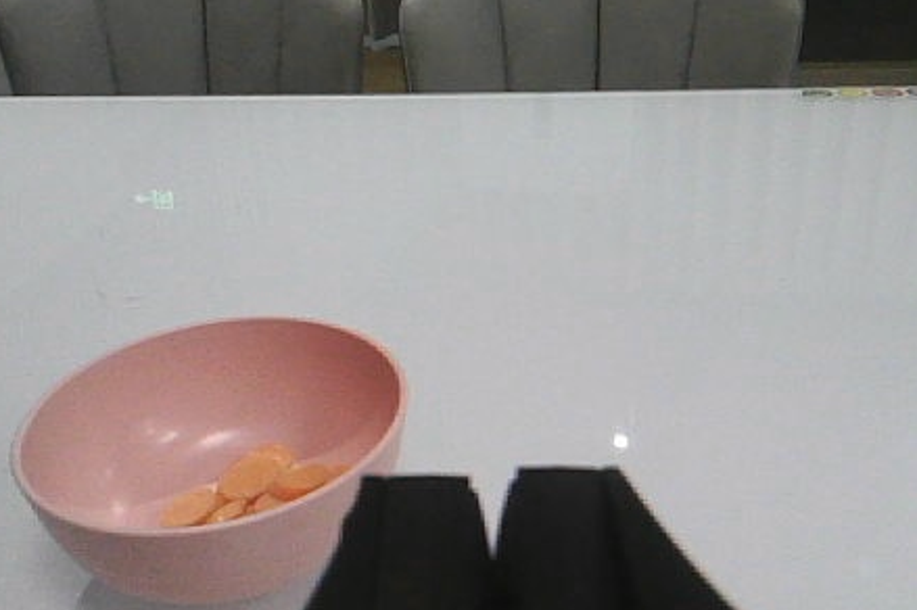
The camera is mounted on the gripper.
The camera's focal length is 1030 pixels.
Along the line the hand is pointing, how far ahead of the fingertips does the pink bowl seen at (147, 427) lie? It's 262 millimeters.
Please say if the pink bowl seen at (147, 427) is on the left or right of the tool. The pink bowl seen at (147, 427)? left.
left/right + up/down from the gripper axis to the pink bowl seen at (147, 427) Move the gripper 132 millimeters left and 132 millimeters down.
